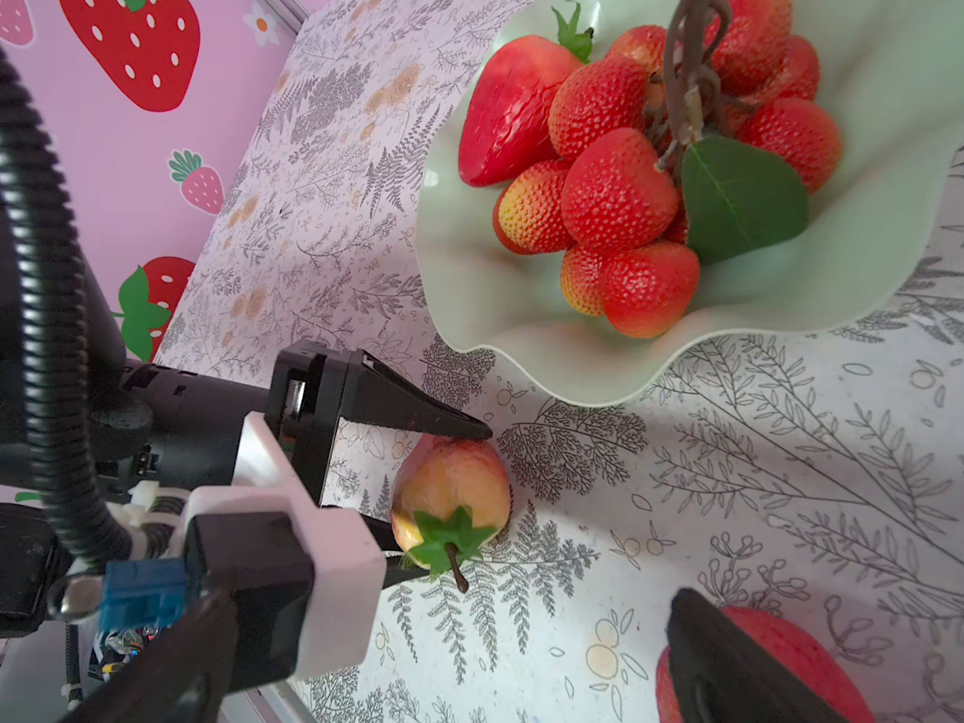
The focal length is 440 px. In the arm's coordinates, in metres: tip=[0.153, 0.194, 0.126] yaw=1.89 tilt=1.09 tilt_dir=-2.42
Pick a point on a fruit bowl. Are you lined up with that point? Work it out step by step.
Fruit bowl: at (546, 370)
Where the gripper would land, going straight down: (625, 613)
Gap right in the picture ≈ 0.004 m
Gap up in the picture ≈ 0.078 m
Picture right, in the arm's axes = (cos(yaw), sin(yaw)) = (cos(1.89), sin(1.89)) = (-0.314, 0.949)
Picture up, in the arm's axes = (-sin(yaw), cos(yaw)) = (-0.949, -0.314)
Move = gap right × picture right + gap up × picture up = 0.004 × (-0.314, 0.949) + 0.078 × (-0.949, -0.314) = (-0.075, -0.021) m
Target = tip + move = (0.153, 0.194) + (-0.075, -0.021) = (0.078, 0.173) m
Length of the move = √((-0.075)² + (-0.021)²) = 0.078 m
Lined up (within 0.02 m)? 0.078 ≥ 0.02, so no
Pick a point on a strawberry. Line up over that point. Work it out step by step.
Strawberry: at (511, 109)
Where the gripper would land, going straight down: (625, 613)
Gap right in the picture ≈ 0.007 m, after correcting for the viewing angle (in raw pixels, the point is left of the landing spot)
Gap up in the picture ≈ 0.201 m
Picture right, in the arm's axes = (cos(yaw), sin(yaw)) = (cos(1.89), sin(1.89)) = (-0.314, 0.949)
Picture up, in the arm's axes = (-sin(yaw), cos(yaw)) = (-0.949, -0.314)
Move = gap right × picture right + gap up × picture up = 0.007 × (-0.314, 0.949) + 0.201 × (-0.949, -0.314) = (-0.193, -0.056) m
Target = tip + move = (0.153, 0.194) + (-0.193, -0.056) = (-0.040, 0.138) m
Length of the move = √((-0.193)² + (-0.056)²) = 0.201 m
Lined up before the move (within 0.02 m)? 0.201 ≥ 0.02, so no
